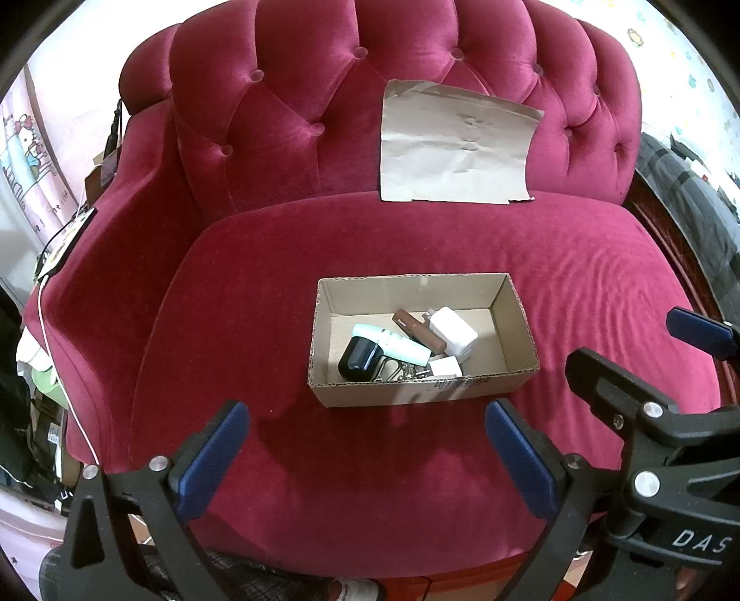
<question>How do the cardboard box located at (518, 324) and point (142, 265) compare, which is closer to the camera?</question>
<answer>the cardboard box located at (518, 324)</answer>
<question>For my depth test, please say which of point (544, 470) and point (496, 497) is the farther object.</question>
<answer>point (496, 497)</answer>
<question>Please give distance of the black case located at (360, 359) from the cardboard box located at (518, 324). In inches, please.</question>
<answer>6.5 inches</answer>
<question>Report the depth value at point (143, 309). In inches, please.</question>
<answer>13.8 inches</answer>
<question>Tell me the distance from the viewpoint to point (151, 253). In inches, please.</question>
<answer>14.7 inches</answer>
<question>Does the sofa seat located at (370, 463) sit beyond the 14 inches mark from the camera?</question>
<answer>no</answer>
